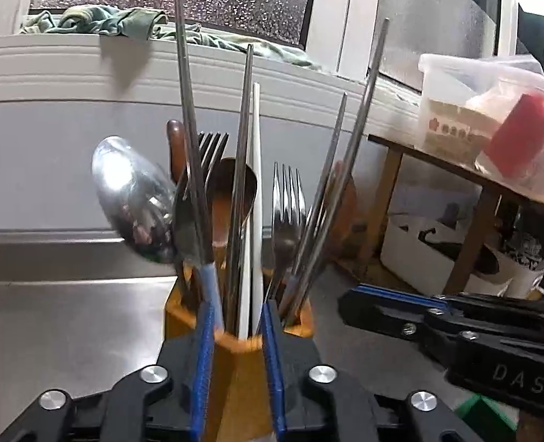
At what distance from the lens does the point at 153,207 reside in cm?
14.5

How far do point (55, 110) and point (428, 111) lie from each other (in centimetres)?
43.6

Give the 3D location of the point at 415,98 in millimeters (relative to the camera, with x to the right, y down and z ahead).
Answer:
(250, -208, 505)

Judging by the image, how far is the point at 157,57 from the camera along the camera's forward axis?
27.8 cm

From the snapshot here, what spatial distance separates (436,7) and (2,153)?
698mm

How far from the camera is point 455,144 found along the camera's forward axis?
0.36 metres

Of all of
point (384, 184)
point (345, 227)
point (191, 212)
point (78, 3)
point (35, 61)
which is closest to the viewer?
point (191, 212)

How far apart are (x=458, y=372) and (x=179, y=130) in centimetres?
18.7

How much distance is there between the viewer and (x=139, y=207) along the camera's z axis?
0.14 m

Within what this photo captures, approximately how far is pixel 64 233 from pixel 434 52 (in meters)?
0.65

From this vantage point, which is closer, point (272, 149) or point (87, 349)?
point (87, 349)

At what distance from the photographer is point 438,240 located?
425mm

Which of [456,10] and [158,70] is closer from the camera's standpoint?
[158,70]

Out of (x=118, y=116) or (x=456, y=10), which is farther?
(x=456, y=10)

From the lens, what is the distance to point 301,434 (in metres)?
0.06

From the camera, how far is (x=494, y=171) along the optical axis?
0.32 m

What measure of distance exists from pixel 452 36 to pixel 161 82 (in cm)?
56.8

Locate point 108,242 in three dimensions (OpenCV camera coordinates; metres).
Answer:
(-0.167, 0.022, 0.311)

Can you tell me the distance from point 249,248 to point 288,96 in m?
0.23

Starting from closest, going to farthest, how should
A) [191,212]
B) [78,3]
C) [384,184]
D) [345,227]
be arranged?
1. [191,212]
2. [345,227]
3. [78,3]
4. [384,184]

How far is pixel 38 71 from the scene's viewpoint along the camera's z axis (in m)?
0.23

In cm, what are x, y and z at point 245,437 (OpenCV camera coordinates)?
(-1.4, 14.3, 18.5)

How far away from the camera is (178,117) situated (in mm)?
314
